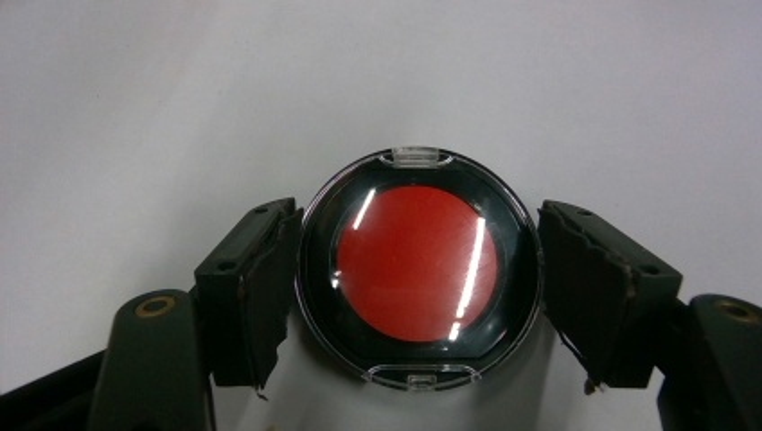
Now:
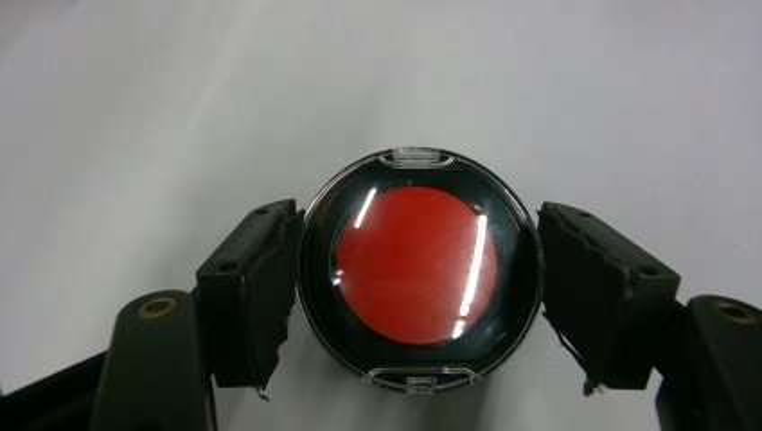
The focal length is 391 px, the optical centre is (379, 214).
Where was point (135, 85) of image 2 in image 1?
[104, 66]
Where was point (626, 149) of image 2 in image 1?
[667, 141]
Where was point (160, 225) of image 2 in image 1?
[118, 222]
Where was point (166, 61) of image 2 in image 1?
[140, 42]
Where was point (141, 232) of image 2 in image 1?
[95, 230]
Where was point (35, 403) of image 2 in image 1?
on the gripper
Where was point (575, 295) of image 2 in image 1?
on the gripper
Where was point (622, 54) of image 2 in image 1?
[658, 35]
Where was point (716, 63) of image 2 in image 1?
out of view
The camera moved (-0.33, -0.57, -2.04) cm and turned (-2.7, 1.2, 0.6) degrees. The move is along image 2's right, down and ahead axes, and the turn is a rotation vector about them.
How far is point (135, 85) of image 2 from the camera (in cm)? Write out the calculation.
In image 1: (104, 66)
Lens distortion: small
With the camera's turn undone = (104, 66) rotated by (2.7, -1.2, -0.6) degrees = (84, 45)
Shift in x = 84 - 135 = -51 px
Pixels from centre = 84 - 379 = -295 px
Depth = (focal length * move right - pixels from centre * move ahead) / shift = (391 * (-0.33) - (-295) * (-2.04)) / (-51) = (-129.03 - 601.8) / (-51) = -730.83 / (-51) = 14.3 cm
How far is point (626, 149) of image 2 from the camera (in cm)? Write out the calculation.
In image 1: (667, 141)
Lens distortion: small
With the camera's turn undone = (667, 141) rotated by (2.7, -1.2, -0.6) degrees = (656, 120)
Shift in x = 656 - 626 = 30 px
Pixels from centre = 656 - 379 = 277 px
Depth = (focal length * move right - pixels from centre * move ahead) / shift = (391 * (-0.33) - 277 * (-2.04)) / 30 = (-129.03 - (-565.08)) / 30 = 436.05 / 30 = 14.5 cm
